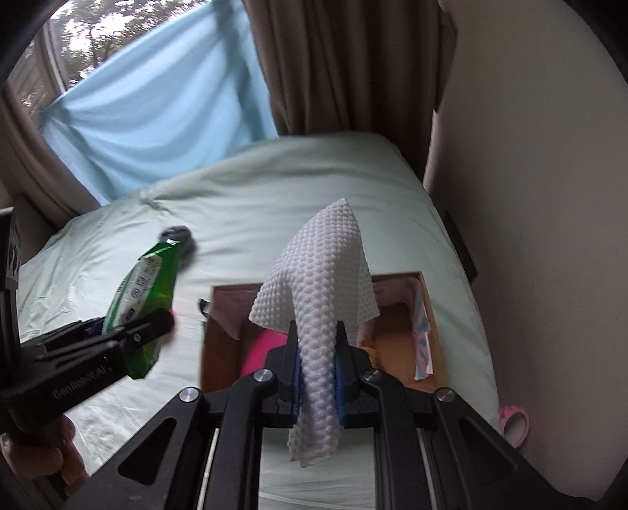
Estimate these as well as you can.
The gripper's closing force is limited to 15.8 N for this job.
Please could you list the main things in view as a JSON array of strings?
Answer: ["white cloth", "open cardboard box", "green packet", "bed with a pale sheet", "blue fabric", "curtains", "window", "black grippers", "hand", "pink looped handle"]
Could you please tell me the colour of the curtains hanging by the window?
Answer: Greyish brown
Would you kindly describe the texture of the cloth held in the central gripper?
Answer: Dimpled, waffle-like texture
Which is the far one, pixel (226, 359) or the box located at (428, 315)?
Answer: pixel (226, 359)
i need the depth for the white dimpled cloth located at (318, 283)
Answer: 0.109 m
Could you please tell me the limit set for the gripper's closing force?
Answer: 15.8 N
does the camera sit more than 0.3 m from the spot located at (145, 298)
Yes or no?
Answer: no
